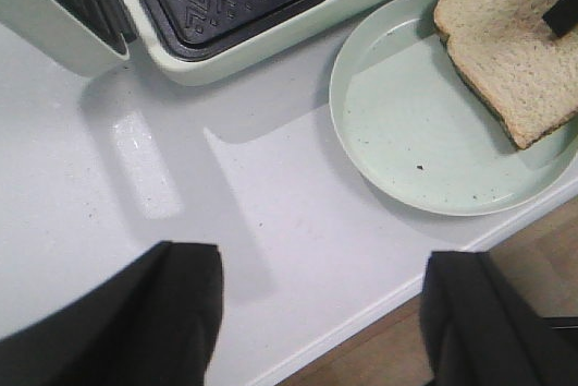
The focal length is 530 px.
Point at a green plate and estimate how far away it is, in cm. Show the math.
Pixel: (416, 131)
Edges: (348, 39), (535, 195)
Span in the image = √((535 - 348)² + (195 - 39)²) = 244 px
Real span ≈ 17.8 cm
Depth = focal length × real span / span in the image = 530 × 17.8 / 244 = 38.7 cm
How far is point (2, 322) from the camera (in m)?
0.37
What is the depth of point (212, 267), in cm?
10.7
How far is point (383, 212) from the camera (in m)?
0.38
